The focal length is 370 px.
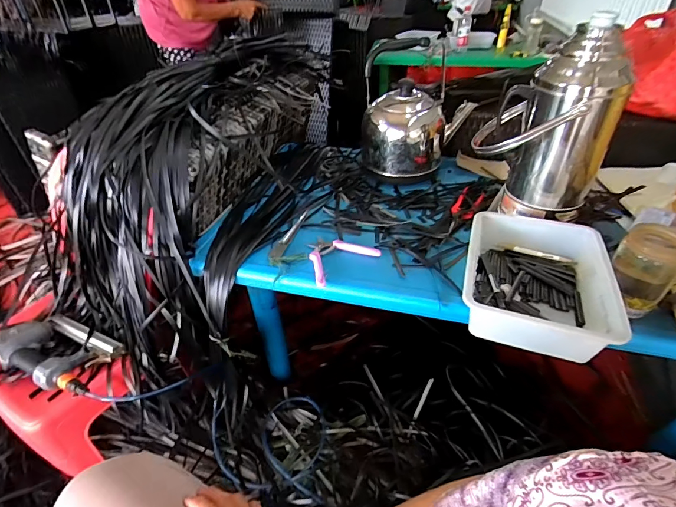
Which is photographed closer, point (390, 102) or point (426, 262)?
point (426, 262)

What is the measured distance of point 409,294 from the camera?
640 millimetres

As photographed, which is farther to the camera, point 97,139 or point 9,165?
point 9,165

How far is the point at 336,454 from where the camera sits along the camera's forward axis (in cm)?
85.5

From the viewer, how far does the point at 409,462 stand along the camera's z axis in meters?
0.854

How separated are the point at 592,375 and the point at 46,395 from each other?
1.338 m

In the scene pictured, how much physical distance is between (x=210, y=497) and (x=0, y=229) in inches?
74.03

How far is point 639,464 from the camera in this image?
158 millimetres

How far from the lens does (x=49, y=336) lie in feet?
2.573

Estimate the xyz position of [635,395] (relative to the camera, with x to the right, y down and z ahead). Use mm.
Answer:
(811, 387, 1011)

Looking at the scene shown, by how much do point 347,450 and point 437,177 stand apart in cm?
70.8

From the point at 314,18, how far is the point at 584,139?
5.398 ft

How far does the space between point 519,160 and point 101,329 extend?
0.945 m

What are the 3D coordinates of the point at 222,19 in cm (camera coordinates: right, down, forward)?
(-54.4, -110.1, 173.9)

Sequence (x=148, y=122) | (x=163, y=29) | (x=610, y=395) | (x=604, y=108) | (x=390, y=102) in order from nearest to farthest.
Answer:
(x=604, y=108), (x=148, y=122), (x=390, y=102), (x=610, y=395), (x=163, y=29)

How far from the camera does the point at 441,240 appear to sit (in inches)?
29.43

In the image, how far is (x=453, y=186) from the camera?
3.010ft

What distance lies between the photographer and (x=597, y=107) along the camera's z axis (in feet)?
1.983

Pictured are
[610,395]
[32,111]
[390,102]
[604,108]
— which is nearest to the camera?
[604,108]

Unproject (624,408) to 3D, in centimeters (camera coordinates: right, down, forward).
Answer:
(78.4, 42.5, 101.2)

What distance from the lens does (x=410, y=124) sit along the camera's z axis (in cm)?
89.8

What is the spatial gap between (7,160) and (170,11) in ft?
3.096

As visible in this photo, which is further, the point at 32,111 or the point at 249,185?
the point at 32,111
